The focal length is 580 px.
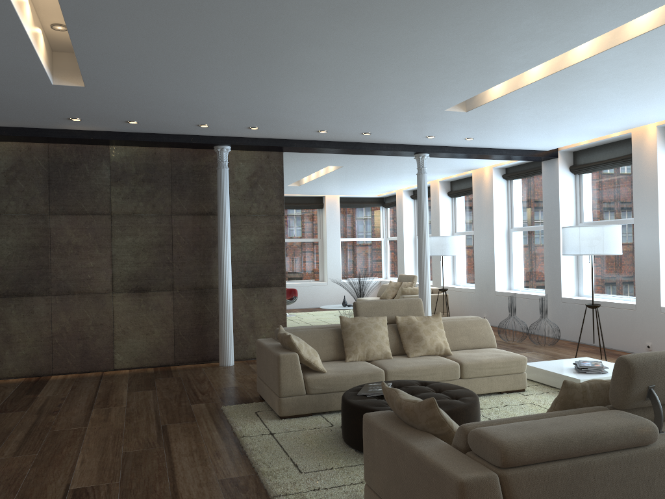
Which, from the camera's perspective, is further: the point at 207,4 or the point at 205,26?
the point at 205,26

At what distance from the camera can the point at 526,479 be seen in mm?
2266

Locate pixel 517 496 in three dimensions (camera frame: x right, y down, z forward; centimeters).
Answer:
(72, 96, 225)

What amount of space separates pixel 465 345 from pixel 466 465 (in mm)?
3945

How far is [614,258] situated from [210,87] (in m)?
6.43

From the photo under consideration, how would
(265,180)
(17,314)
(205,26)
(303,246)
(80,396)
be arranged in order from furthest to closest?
(303,246) > (265,180) > (17,314) > (80,396) > (205,26)

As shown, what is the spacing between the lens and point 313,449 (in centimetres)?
422

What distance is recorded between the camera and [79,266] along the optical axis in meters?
7.29

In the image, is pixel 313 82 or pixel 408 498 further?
pixel 313 82

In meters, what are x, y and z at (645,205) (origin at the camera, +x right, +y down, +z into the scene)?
(4.13, -0.58, 7.60)

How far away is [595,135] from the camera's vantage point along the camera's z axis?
793cm

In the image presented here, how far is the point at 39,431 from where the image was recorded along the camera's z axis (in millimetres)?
4875

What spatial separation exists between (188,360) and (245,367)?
834 mm

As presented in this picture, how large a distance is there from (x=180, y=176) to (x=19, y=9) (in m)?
4.05

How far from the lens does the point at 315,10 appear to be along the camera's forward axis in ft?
12.0

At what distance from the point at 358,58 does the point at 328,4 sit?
103 centimetres

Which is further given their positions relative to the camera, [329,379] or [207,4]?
[329,379]

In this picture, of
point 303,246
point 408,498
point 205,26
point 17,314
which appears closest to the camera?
point 408,498

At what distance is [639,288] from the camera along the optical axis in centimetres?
771

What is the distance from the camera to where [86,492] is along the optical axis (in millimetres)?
3572

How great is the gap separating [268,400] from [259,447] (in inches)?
42.4

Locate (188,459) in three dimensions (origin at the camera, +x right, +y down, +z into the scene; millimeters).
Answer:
(-1027, 1500, 4112)

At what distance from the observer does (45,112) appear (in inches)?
239
